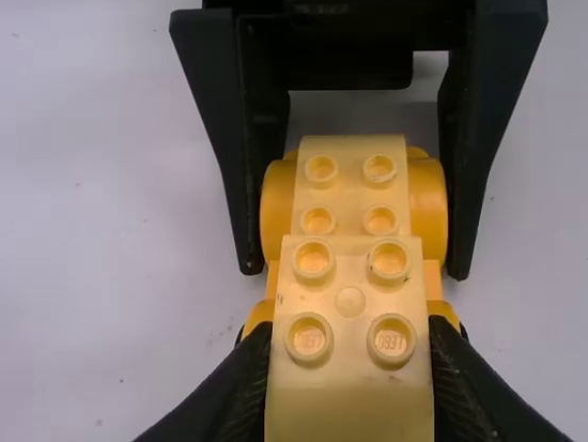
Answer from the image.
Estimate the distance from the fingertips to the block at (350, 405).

1.7cm

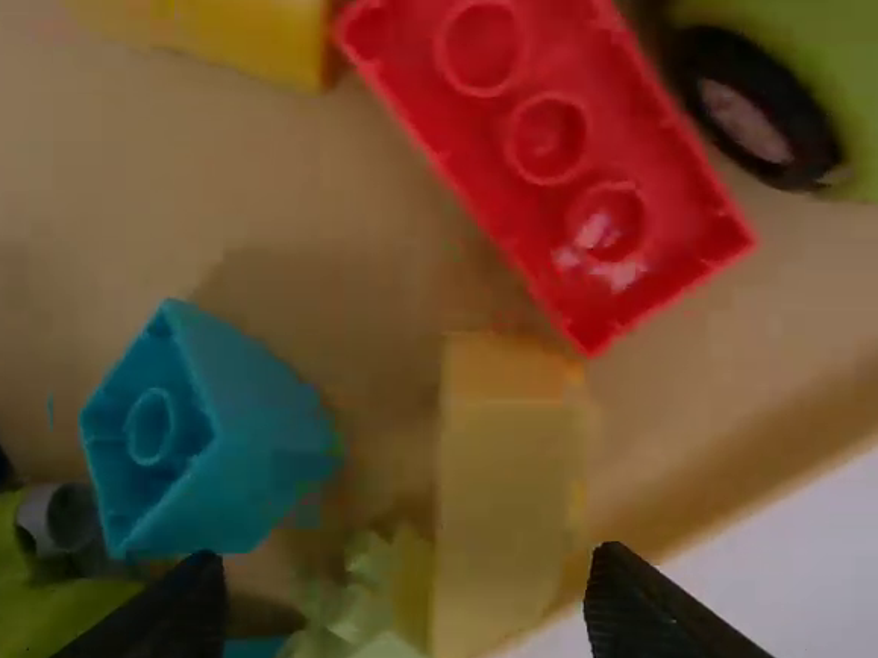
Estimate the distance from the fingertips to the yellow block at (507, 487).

2.3cm

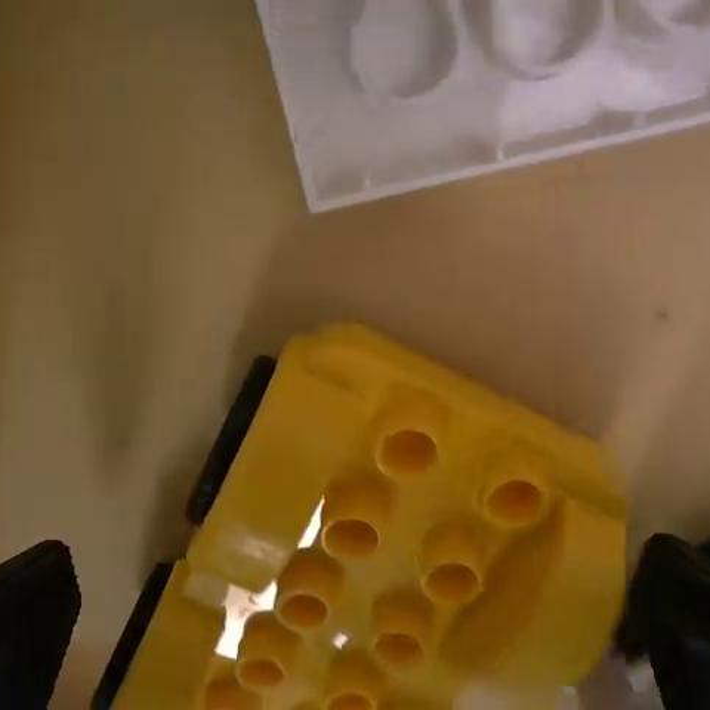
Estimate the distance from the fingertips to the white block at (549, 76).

7.7cm

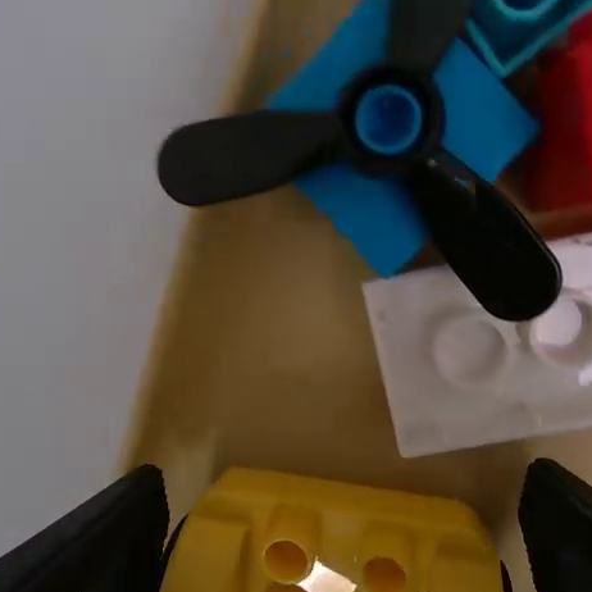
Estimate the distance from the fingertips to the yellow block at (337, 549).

1.3cm

